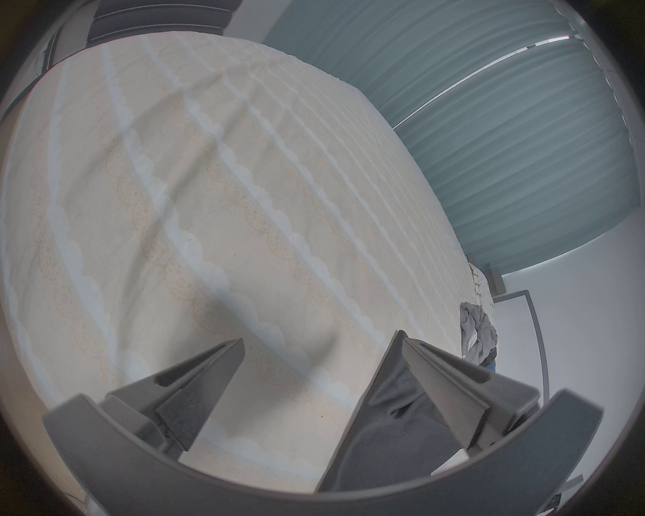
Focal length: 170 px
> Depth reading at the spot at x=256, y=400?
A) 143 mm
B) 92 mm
B)
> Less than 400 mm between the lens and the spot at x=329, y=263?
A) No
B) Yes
B)
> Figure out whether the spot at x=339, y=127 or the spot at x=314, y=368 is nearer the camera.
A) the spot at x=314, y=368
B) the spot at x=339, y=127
A)
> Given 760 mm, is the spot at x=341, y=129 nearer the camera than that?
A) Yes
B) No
A)
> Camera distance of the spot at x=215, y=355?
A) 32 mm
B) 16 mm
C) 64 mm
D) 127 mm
C)
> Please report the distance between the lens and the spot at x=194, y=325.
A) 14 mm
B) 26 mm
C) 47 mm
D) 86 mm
D)
